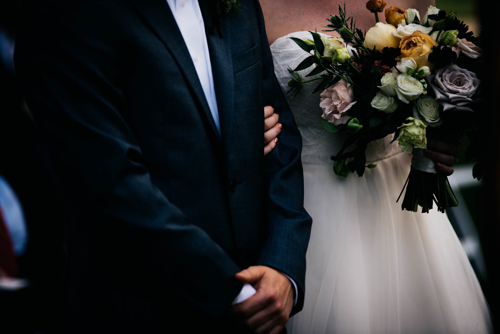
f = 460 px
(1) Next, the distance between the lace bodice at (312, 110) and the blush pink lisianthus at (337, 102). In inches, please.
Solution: 4.4 inches
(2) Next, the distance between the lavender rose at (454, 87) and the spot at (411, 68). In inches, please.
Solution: 3.3 inches
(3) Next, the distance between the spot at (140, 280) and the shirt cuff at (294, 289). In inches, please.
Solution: 9.7 inches
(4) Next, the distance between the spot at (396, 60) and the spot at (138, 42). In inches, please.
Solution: 19.3 inches
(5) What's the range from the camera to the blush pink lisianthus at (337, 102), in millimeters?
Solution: 905 millimeters
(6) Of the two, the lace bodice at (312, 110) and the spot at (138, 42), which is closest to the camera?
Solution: The spot at (138, 42)
